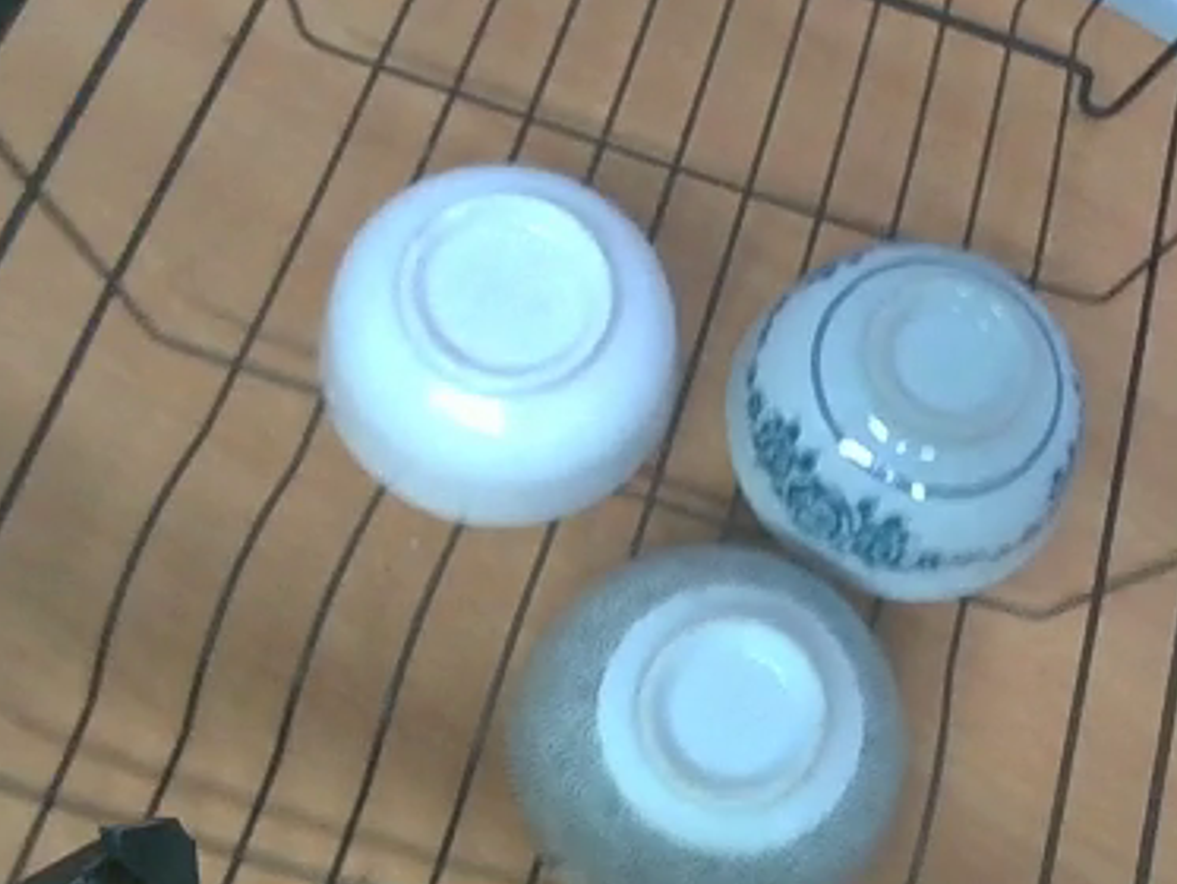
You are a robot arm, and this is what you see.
Looking at the gripper camera image, is the white bowl at pixel column 500, row 345 narrower than 0.2 m?
yes
Does the dish rack at pixel column 80, row 573 need to move down or up in the image so that it reaches the white bowl at pixel column 500, row 345?
up
left or right: which way does the white bowl at pixel column 500, row 345 go to reach the dish rack at pixel column 80, row 573?
left
